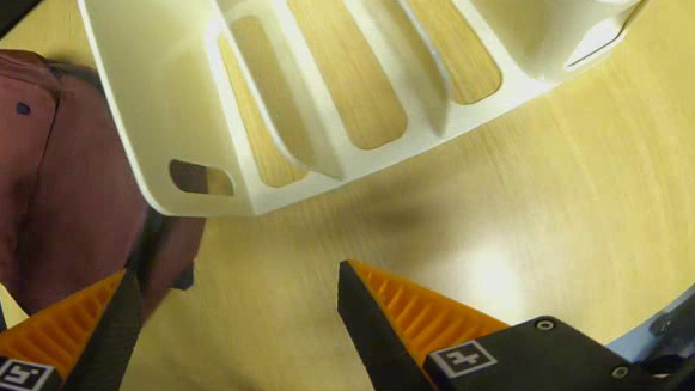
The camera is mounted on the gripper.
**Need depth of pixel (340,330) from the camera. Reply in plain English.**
Approximately 31.0 centimetres.

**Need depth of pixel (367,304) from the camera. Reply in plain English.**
Approximately 12.4 centimetres.

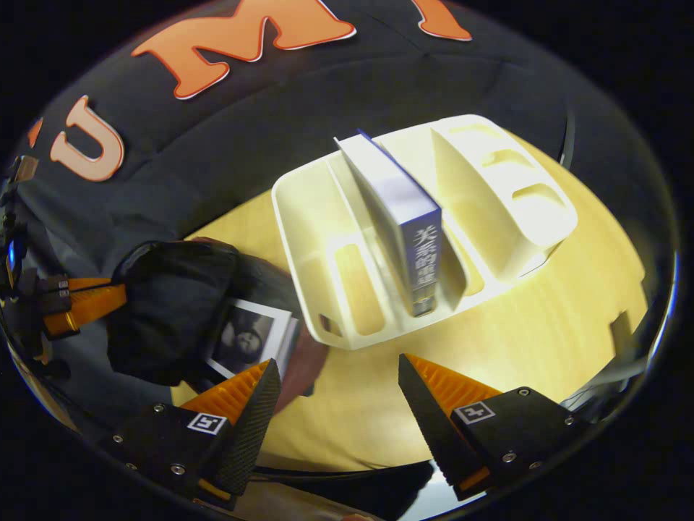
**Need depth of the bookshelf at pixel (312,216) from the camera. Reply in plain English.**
Approximately 35.9 centimetres.

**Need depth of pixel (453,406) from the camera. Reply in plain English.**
Approximately 7.4 centimetres.

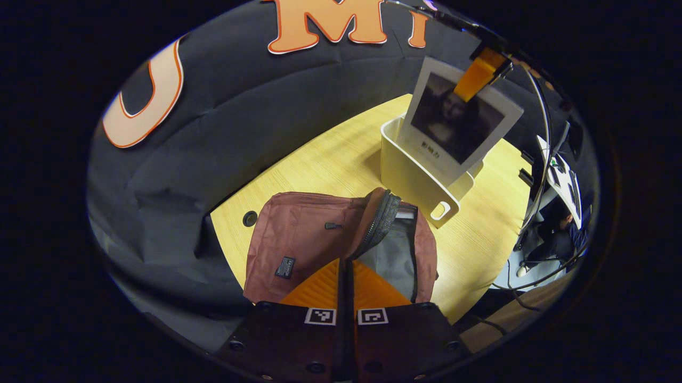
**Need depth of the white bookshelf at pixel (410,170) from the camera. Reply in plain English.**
Approximately 29.6 centimetres.

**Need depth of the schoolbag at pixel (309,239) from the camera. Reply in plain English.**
Approximately 29.7 centimetres.

